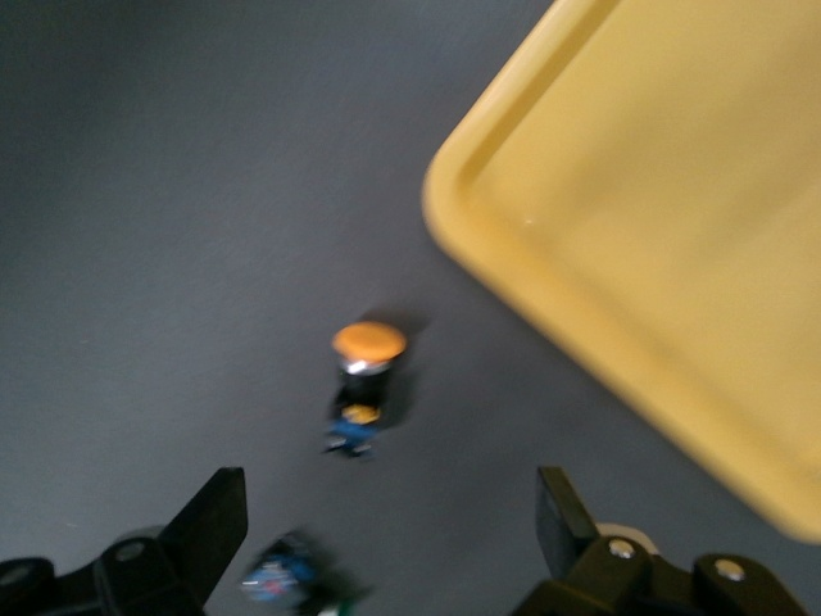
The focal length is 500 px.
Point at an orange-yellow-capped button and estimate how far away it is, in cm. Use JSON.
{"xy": [375, 343], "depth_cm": 28.6}
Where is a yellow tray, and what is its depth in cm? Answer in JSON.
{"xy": [625, 186], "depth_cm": 26.6}
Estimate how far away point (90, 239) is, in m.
0.307
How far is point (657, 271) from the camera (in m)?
0.279
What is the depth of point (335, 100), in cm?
26.8
